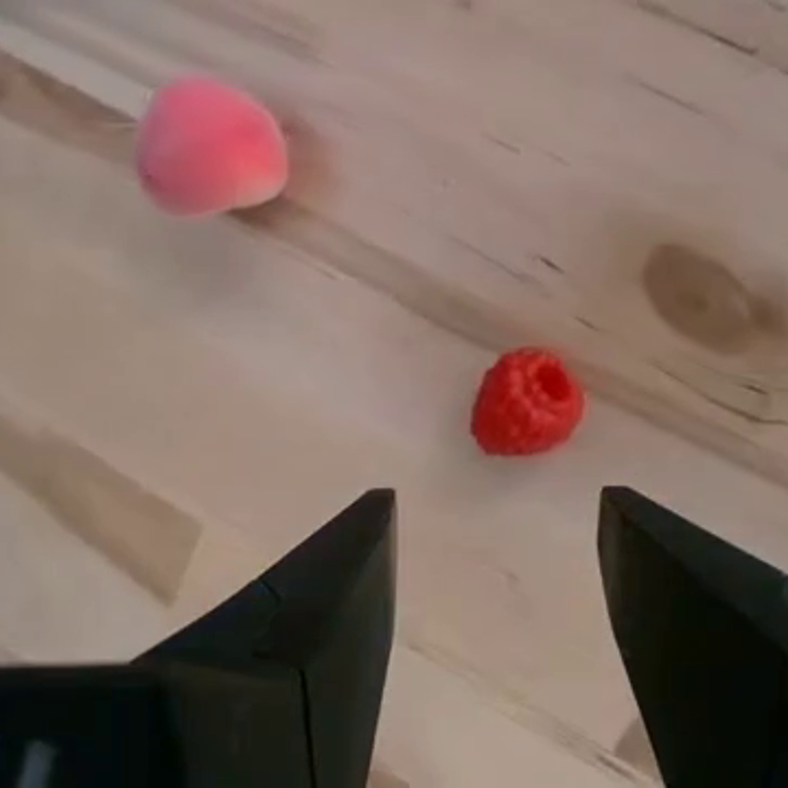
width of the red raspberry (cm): 2.4
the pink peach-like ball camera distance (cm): 15.3
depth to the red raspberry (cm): 15.1
